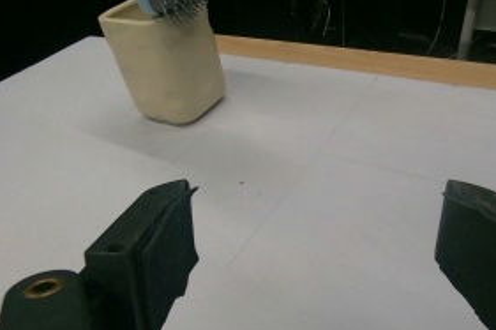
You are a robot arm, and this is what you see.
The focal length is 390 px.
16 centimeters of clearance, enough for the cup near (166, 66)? yes
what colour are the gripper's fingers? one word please black
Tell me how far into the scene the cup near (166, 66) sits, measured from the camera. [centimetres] 34.7
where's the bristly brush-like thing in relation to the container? the bristly thing is in the top of the cream container.
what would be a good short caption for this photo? open gripper over a white tabletop
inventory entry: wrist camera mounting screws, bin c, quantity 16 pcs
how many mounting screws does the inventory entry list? it lists 16 pcs of mounting screws.
